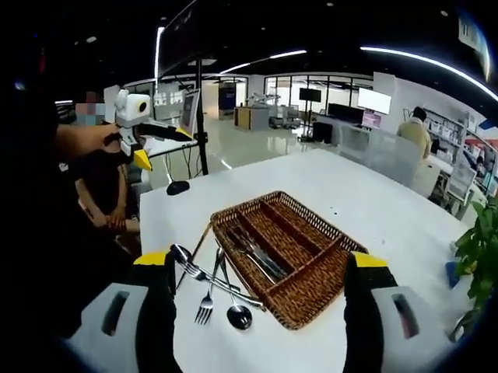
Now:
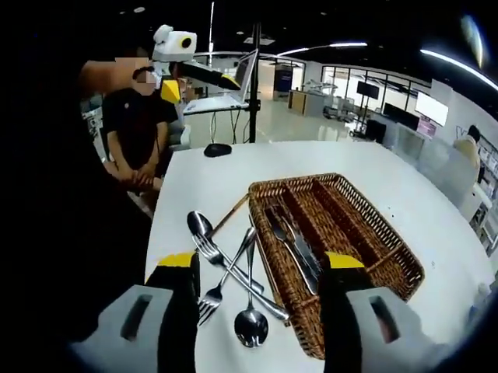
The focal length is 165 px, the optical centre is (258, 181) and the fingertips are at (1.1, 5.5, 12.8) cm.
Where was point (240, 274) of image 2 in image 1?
[220, 282]
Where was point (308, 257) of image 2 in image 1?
[266, 260]
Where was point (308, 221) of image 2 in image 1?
[259, 235]
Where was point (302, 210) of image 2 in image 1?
[253, 227]
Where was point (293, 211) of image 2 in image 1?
[248, 229]
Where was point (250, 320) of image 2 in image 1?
[237, 312]
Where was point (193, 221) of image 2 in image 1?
[176, 252]
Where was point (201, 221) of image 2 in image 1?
[182, 251]
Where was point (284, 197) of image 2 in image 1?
[239, 219]
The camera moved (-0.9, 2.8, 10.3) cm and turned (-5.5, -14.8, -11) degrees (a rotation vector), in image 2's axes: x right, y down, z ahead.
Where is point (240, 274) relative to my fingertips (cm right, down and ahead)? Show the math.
In image 1: (220, 282)
Lens distortion: too large to triangulate
Depth ≈ 22.9 cm
Right of the camera ≈ -2.8 cm
Down from the camera ≈ 14.7 cm
Offset = (right, down, depth) - fingertips = (-2.8, 14.7, 22.9) - (1.1, 5.5, 12.8) = (-3.9, 9.2, 10.1) cm
Between the fingers? no
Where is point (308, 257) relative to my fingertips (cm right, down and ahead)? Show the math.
In image 1: (266, 260)
Lens distortion: too large to triangulate
Depth ≈ 25.3 cm
Right of the camera ≈ 8.6 cm
Down from the camera ≈ 13.2 cm
Offset = (right, down, depth) - fingertips = (8.6, 13.2, 25.3) - (1.1, 5.5, 12.8) = (7.5, 7.7, 12.5) cm
Between the fingers? no
